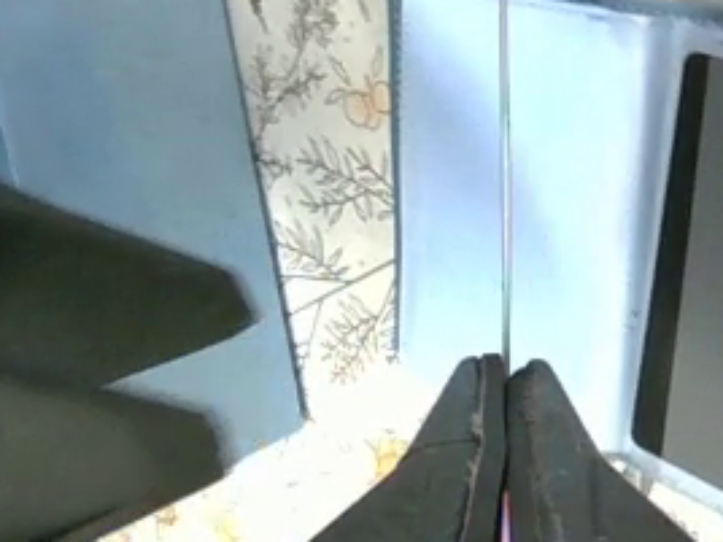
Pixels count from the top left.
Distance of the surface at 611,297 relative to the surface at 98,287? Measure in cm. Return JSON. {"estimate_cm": 10.3}
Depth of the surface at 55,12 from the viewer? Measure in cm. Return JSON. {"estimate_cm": 29.3}
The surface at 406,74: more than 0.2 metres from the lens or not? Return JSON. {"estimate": true}
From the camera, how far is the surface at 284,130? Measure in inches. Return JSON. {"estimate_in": 12.8}
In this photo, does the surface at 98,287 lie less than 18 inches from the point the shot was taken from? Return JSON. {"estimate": true}
